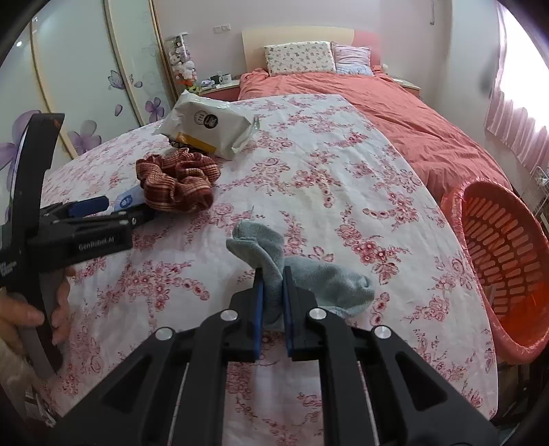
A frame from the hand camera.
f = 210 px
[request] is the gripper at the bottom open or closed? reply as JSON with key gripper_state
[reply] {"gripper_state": "open"}
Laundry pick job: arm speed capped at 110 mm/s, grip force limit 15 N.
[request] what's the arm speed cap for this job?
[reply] 110 mm/s
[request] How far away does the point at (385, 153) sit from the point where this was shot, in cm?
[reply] 23.0 cm
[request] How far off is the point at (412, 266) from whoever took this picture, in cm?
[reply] 13.4 cm
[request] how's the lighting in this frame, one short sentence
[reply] The room is brightly and evenly lit.
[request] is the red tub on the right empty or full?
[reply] looks empty
